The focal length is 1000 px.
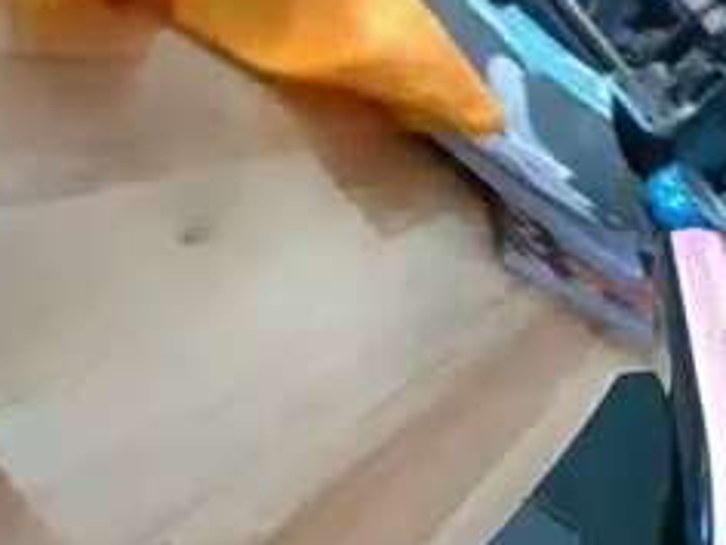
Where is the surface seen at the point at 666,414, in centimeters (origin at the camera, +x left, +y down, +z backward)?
(-2.8, 1.3, -9.1)

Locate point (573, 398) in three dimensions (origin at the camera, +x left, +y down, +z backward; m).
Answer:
(-0.089, 0.053, -0.416)

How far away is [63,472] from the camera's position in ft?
0.795

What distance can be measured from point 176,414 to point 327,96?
0.201 m

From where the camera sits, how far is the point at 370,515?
0.294m

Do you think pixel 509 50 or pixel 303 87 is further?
pixel 509 50

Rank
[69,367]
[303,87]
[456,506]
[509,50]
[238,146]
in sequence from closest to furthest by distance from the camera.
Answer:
[69,367] → [456,506] → [238,146] → [303,87] → [509,50]

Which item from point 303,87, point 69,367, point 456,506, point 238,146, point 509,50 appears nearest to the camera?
point 69,367

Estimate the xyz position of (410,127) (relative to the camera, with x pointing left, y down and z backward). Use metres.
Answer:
(-0.023, -0.066, -0.458)

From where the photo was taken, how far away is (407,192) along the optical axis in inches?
16.95

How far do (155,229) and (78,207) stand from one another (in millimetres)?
23

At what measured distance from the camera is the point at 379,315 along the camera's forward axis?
1.180 feet

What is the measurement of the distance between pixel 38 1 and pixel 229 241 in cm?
9.5

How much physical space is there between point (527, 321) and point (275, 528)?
190 mm

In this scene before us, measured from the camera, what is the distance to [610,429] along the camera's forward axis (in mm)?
89

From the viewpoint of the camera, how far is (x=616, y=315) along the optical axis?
1.571 ft

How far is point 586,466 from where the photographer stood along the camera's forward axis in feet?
0.265

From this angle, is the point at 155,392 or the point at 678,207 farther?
the point at 678,207

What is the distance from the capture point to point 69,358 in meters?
0.264

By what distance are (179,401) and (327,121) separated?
0.588ft

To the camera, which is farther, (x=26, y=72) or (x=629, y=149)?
(x=629, y=149)

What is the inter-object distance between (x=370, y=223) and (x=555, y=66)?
0.915ft

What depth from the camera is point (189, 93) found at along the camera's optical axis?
1.215ft
